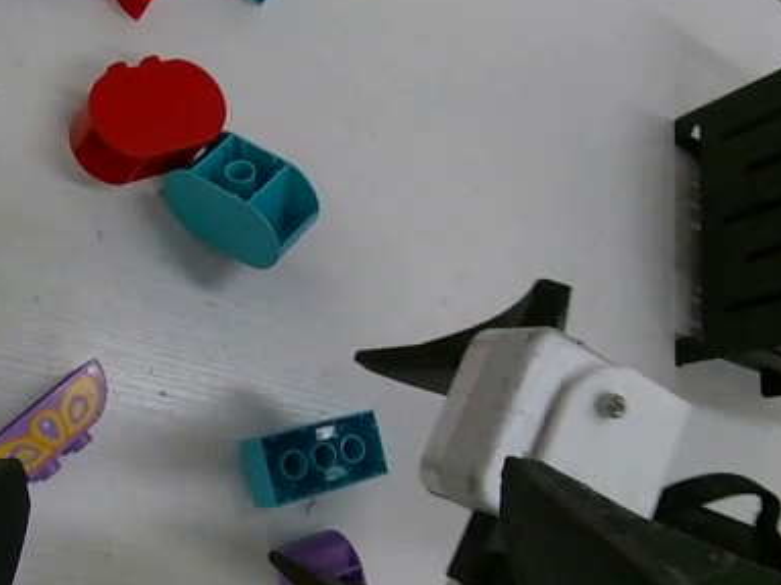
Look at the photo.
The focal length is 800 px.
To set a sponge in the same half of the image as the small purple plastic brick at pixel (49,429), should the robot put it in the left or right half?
Left.
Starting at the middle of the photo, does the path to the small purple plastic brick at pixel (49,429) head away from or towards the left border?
Towards.
